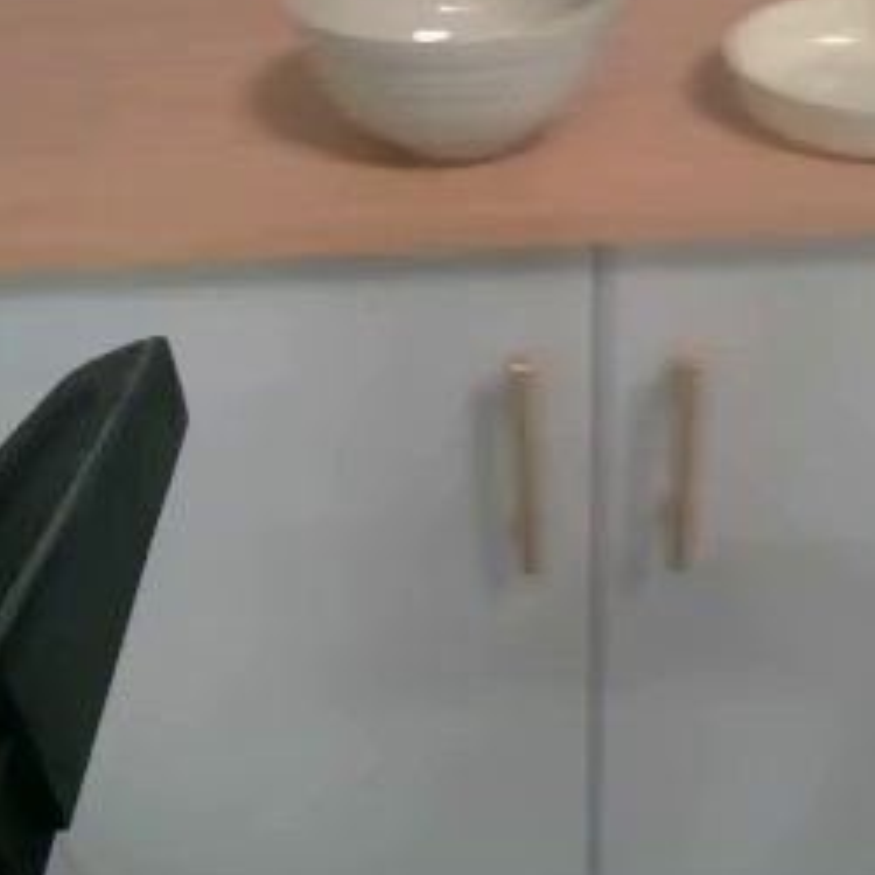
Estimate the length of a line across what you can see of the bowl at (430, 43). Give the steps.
Actual size ≈ 12.2 cm
Edges: (306, 43), (603, 43)
Size in pixels = 603 - 306 = 297 px
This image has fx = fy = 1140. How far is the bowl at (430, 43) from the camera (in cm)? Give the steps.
Distance = focal length * actual size / size in pixels = 1140 * 12.2 / 297 = 46.8 cm
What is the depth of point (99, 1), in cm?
69.2
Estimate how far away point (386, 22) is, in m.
0.553
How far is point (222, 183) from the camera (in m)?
0.505
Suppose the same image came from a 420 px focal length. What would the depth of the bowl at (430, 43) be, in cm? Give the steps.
Distance = focal length * actual size / size in pixels = 420 * 12.2 / 297 = 17.3 cm
